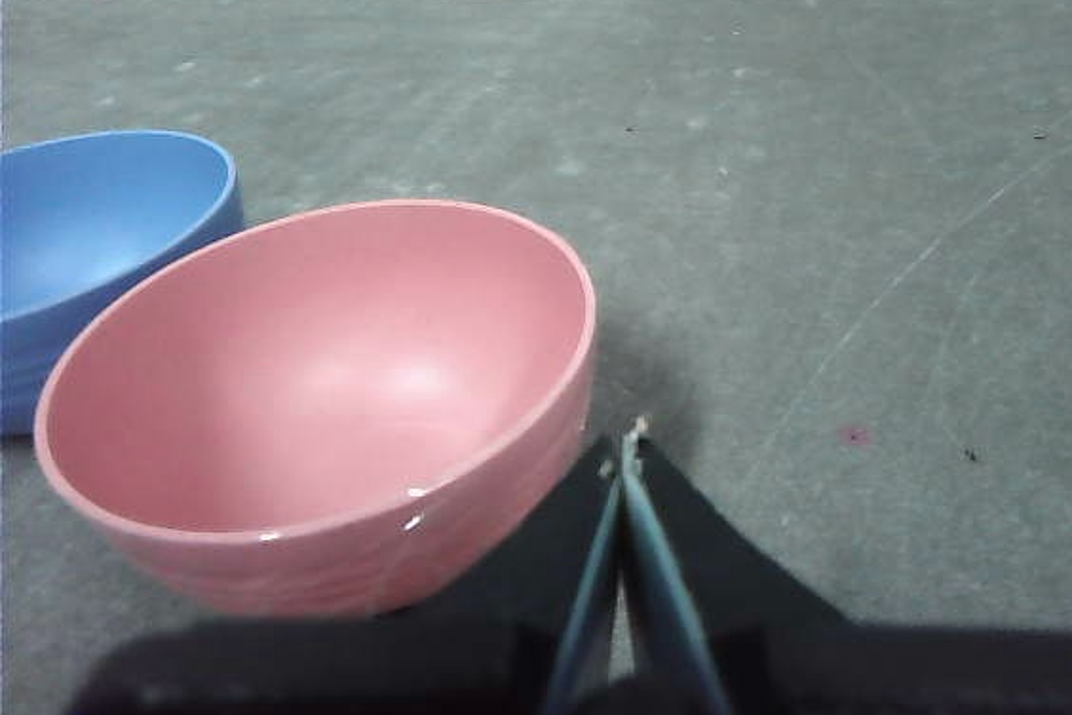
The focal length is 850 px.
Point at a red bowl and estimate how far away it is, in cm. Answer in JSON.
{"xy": [325, 409], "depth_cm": 28.6}
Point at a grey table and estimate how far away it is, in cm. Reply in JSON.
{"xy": [856, 179], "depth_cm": 44.7}
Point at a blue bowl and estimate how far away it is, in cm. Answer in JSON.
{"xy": [95, 244], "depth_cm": 38.2}
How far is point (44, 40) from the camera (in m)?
0.747
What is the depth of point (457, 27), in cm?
70.5
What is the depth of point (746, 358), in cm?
33.6
